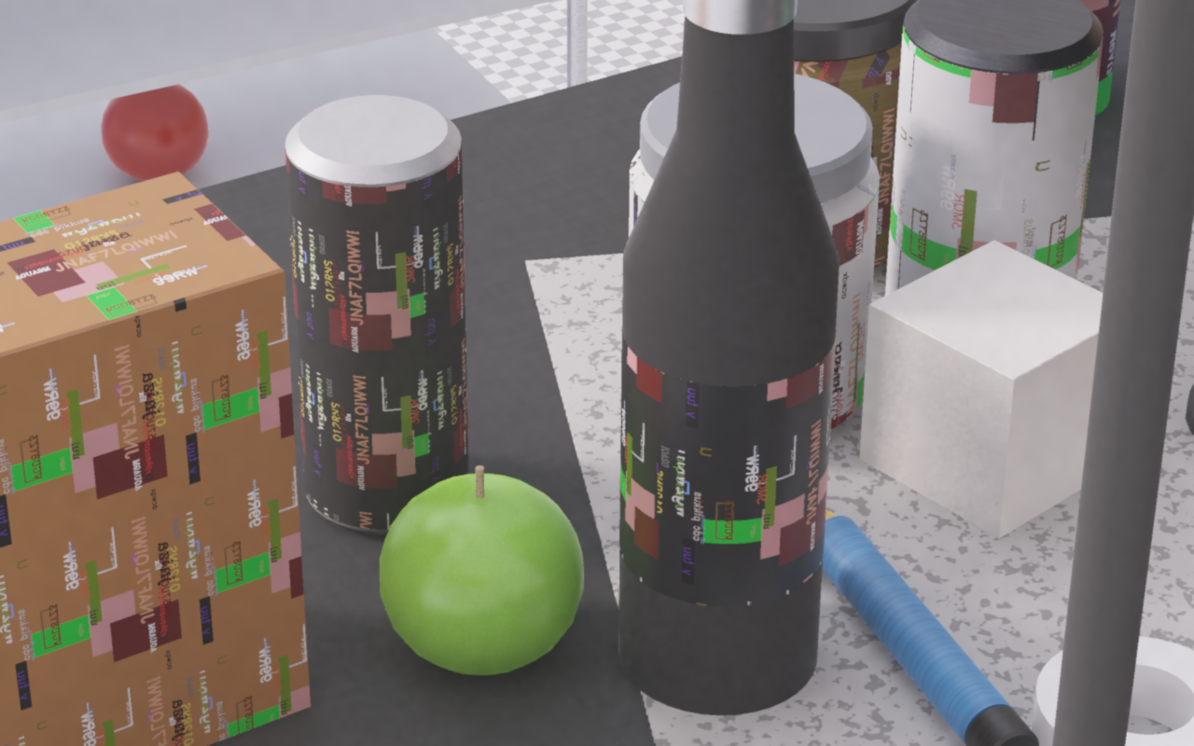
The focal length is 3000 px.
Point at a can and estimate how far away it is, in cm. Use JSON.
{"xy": [378, 305], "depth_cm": 90.7}
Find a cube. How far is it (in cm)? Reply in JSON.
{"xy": [982, 386], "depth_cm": 93.5}
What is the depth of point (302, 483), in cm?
98.2
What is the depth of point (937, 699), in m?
0.87
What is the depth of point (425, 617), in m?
0.87
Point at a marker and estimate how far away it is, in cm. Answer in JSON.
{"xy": [919, 640], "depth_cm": 88.5}
